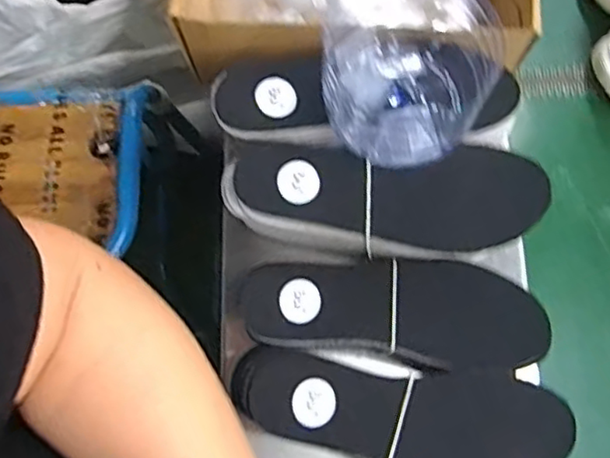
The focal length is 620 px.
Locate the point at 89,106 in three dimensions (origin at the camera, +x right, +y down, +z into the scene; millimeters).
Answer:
(-231, -134, 699)

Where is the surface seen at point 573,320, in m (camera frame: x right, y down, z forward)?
(0.214, 0.073, 0.482)

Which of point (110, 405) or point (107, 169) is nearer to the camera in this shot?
point (110, 405)

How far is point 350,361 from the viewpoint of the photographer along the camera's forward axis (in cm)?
42.2

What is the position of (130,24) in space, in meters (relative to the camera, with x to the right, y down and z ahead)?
(-0.271, -0.321, 0.991)

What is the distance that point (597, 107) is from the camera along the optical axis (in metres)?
0.553

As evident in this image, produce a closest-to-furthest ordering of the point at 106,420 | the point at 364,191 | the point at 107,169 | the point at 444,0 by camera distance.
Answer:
the point at 106,420 < the point at 364,191 < the point at 444,0 < the point at 107,169

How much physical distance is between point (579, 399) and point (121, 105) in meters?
0.539

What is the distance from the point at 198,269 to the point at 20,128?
23.5 centimetres

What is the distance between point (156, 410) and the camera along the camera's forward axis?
26.9cm

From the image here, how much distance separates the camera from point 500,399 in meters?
0.414

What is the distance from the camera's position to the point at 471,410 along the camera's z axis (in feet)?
1.358

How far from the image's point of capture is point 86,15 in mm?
986

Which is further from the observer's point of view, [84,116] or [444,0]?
[84,116]

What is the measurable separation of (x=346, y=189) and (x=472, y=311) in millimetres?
126

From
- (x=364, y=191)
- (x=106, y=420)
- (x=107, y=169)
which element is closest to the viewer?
(x=106, y=420)

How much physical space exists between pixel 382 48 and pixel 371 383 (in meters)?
0.233

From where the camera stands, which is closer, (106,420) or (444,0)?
(106,420)

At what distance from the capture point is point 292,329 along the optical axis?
432mm

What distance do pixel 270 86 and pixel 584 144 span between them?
301 millimetres

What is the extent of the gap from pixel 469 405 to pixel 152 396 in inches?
9.06

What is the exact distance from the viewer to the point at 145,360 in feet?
0.899

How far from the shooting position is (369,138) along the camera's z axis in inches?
16.26
